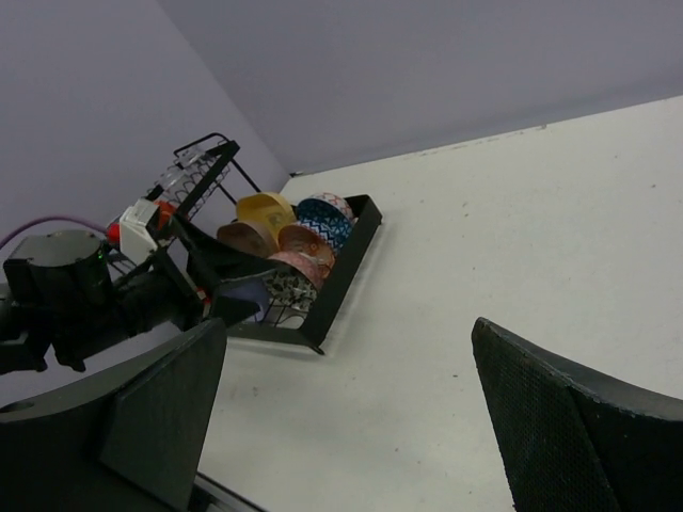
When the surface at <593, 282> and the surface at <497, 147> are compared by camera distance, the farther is the surface at <497, 147>.
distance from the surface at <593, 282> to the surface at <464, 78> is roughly 44.6 cm
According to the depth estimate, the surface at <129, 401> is 8.6 cm from the camera.
